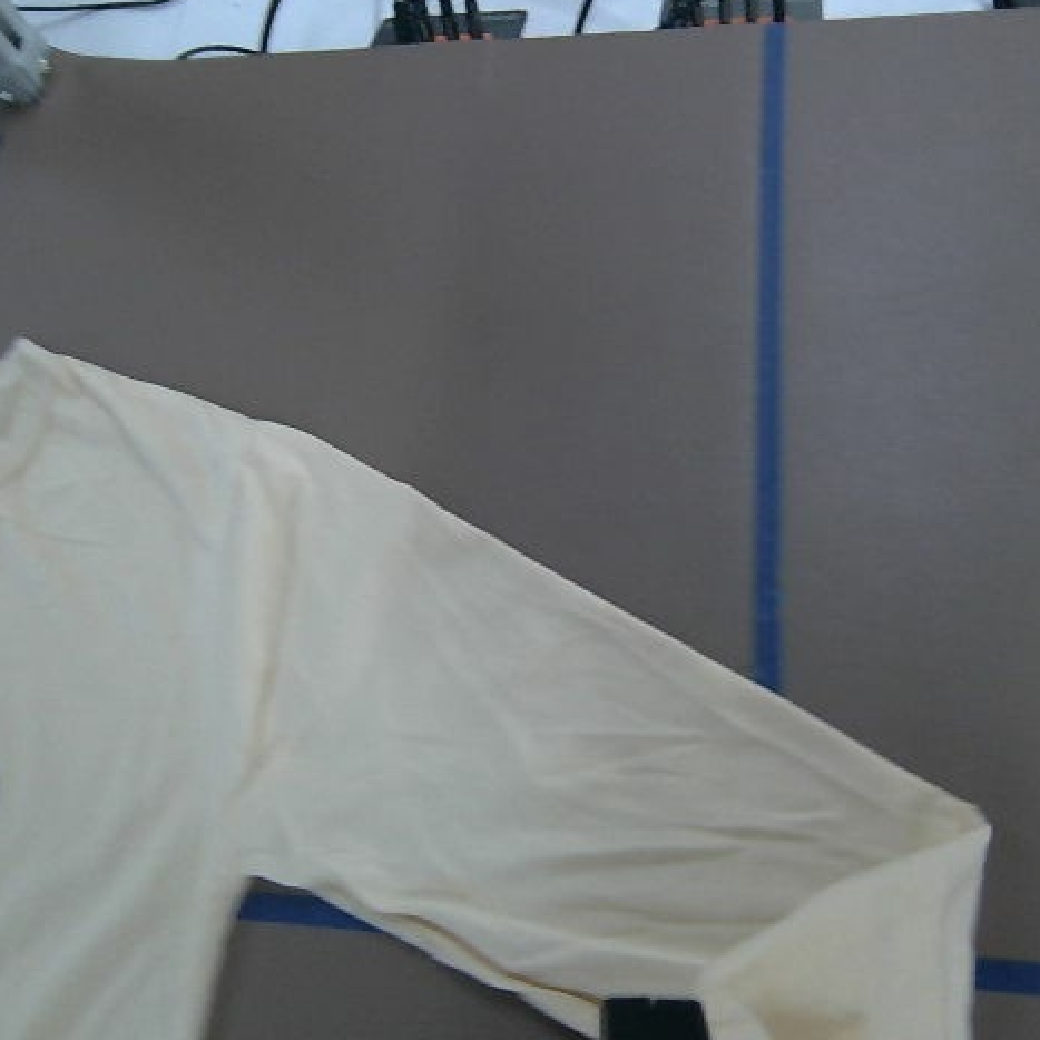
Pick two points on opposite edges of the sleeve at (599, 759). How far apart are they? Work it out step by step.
True span ≈ 13.5 cm
Edge pixels: (483, 980), (665, 635)
Span in the image = √((665 − 483)² + (980 − 635)²) = 390 px
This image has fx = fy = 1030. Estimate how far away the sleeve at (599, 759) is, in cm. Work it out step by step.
Depth = focal length × true span / span in the image = 1030 × 13.5 / 390 = 35.7 cm
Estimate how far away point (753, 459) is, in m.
0.405
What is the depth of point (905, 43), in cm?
46.6
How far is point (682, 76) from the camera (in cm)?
47.9
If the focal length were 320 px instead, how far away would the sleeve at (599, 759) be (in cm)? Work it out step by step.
Depth = focal length × true span / span in the image = 320 × 13.5 / 390 = 11.1 cm
